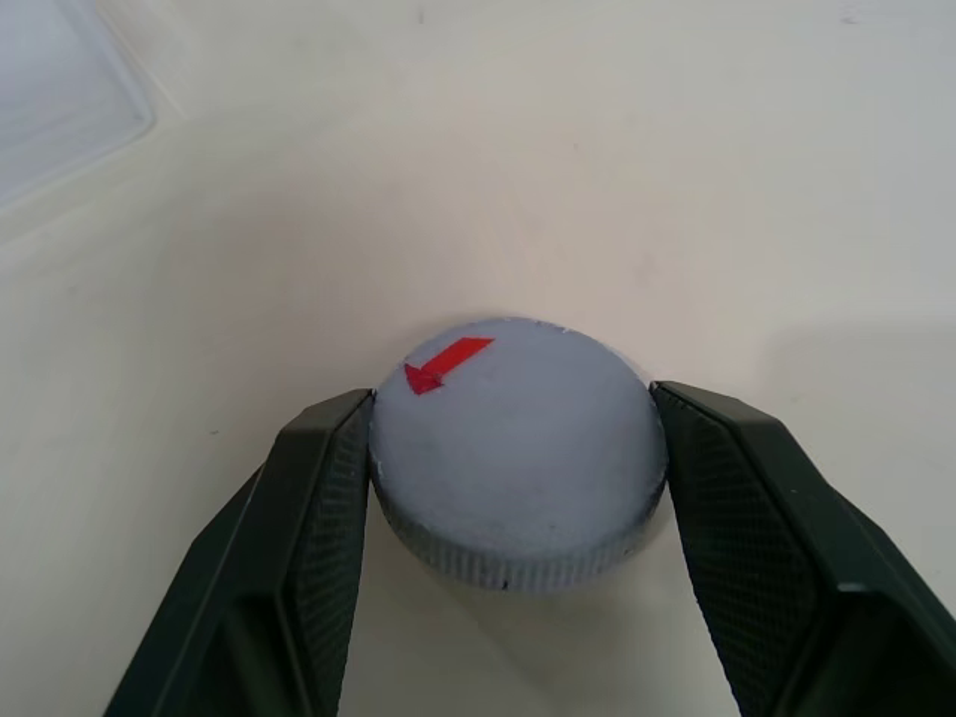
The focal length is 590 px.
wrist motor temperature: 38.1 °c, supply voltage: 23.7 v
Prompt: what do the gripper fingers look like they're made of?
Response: black plastic or rubber

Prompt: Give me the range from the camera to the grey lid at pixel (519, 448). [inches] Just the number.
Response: 3.4

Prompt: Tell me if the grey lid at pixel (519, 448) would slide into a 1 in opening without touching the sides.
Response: No.

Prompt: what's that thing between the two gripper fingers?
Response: it's a round grey cap or lid with ridged sides.

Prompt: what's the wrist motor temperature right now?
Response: the wrist motor is at 38.1 °c.

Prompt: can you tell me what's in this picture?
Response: a round grey cap with a red arrow on top sits between two black gripper fingers over a pale surface, with part of a translucent item in the top left corner.

